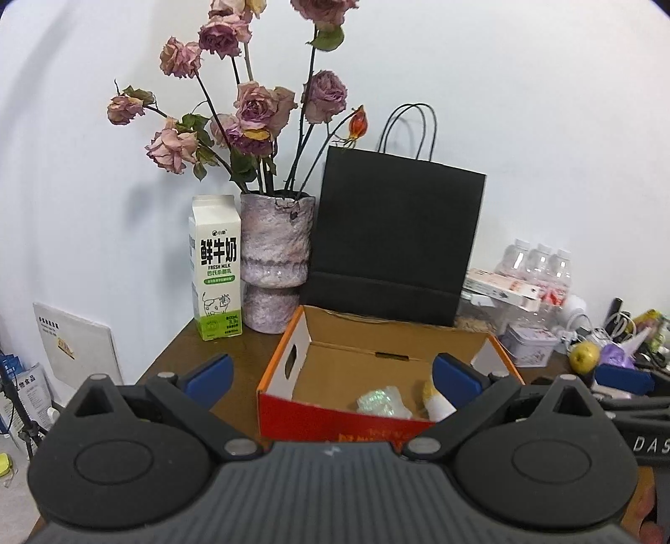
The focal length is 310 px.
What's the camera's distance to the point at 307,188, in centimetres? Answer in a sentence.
The point at 307,188 is at a depth of 57.2 cm.
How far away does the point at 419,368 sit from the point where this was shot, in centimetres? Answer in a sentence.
The point at 419,368 appears at a camera distance of 49.5 cm.
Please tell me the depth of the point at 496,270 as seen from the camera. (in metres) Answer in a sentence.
The z-distance from the camera to the point at 496,270 is 0.594 m.
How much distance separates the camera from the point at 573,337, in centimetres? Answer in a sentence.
The distance from the camera to the point at 573,337 is 55.5 cm.
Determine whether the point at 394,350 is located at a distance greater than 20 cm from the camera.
yes
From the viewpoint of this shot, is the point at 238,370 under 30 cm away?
no
